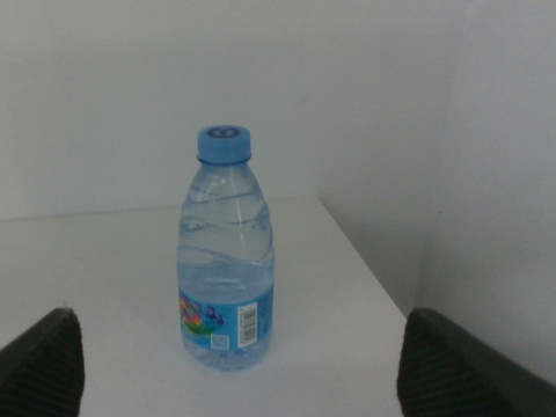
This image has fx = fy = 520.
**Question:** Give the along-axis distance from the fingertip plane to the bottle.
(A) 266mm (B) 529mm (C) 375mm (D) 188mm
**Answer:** D

